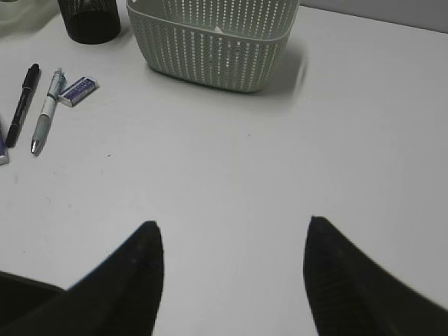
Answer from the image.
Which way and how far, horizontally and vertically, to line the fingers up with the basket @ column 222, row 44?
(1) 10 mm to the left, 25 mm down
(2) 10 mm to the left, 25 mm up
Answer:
(2) 10 mm to the left, 25 mm up
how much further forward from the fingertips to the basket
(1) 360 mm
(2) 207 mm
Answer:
(1) 360 mm
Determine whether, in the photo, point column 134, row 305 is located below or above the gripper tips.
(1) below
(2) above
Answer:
(1) below
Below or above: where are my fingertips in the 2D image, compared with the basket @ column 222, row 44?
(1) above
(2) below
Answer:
(2) below
